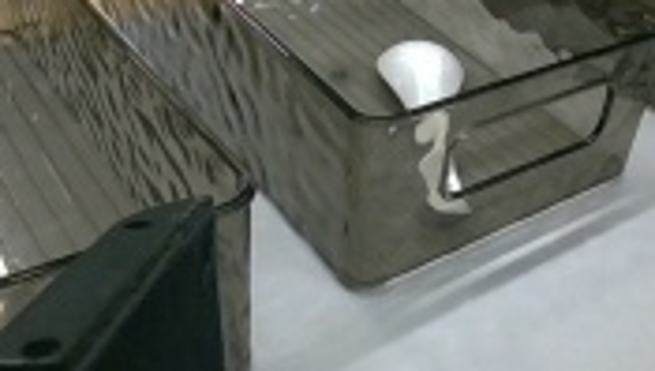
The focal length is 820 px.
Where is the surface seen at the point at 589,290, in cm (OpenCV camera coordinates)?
(10.1, 4.0, 30.1)

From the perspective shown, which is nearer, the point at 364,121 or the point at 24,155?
the point at 364,121

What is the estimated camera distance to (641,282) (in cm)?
30.4

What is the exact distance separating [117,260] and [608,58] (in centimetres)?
24.8

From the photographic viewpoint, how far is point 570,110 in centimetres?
37.1

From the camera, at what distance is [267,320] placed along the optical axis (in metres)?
0.287

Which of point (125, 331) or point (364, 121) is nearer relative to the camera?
point (125, 331)

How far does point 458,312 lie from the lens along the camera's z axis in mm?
291

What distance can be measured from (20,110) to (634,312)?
0.272m

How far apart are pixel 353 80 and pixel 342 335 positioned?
0.161m

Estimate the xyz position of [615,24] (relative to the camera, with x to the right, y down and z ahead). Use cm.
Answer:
(12.5, -7.0, 33.8)

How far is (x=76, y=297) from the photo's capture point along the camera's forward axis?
7.9 centimetres

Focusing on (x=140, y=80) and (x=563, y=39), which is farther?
(x=563, y=39)

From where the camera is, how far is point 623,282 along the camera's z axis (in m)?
0.304

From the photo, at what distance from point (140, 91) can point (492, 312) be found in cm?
14.4

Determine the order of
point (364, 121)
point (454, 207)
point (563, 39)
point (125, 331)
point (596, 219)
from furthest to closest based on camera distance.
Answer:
point (563, 39) → point (596, 219) → point (454, 207) → point (364, 121) → point (125, 331)

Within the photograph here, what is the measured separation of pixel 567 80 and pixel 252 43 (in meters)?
0.114

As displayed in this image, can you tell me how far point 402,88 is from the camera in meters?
0.380

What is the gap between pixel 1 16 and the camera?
418mm

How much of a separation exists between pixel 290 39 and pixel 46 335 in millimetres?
375

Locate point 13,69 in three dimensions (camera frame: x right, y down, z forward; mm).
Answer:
(-143, -54, 400)

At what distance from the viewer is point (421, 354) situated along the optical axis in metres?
0.276

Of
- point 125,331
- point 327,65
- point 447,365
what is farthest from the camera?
point 327,65
